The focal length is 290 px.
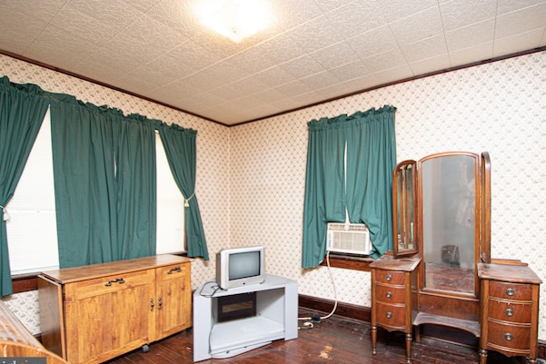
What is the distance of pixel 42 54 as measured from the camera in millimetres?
2593

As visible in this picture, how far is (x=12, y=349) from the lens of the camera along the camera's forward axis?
615 mm

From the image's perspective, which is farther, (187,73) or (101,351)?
(187,73)

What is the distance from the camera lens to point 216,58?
2.67 metres

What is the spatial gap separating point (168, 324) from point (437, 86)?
12.1 feet

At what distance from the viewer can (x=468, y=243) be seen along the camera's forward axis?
2.60 metres

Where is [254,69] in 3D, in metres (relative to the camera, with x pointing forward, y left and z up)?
(2.88, 0.18, 1.13)

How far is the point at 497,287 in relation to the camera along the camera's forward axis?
2118 millimetres

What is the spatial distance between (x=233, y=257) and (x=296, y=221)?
1320 millimetres

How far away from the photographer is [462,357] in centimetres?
248

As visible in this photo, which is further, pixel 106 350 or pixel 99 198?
pixel 99 198

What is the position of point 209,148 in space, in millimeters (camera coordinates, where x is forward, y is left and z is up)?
(4473, 985, 522)

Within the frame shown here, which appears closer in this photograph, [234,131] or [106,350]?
[106,350]

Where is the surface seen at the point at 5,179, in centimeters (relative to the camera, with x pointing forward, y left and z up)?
(249, 230, 2)

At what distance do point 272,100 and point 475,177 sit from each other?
7.86ft

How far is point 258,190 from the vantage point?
14.5 feet

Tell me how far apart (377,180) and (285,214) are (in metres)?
1.39

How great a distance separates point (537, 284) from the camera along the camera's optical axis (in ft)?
6.58

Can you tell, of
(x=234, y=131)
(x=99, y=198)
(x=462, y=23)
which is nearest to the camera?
(x=462, y=23)

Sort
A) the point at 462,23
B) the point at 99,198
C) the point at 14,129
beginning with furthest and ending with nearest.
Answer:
the point at 99,198
the point at 14,129
the point at 462,23

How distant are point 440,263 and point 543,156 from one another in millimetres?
1270

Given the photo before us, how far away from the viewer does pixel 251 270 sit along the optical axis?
2.96 m

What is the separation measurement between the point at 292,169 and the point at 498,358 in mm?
2852
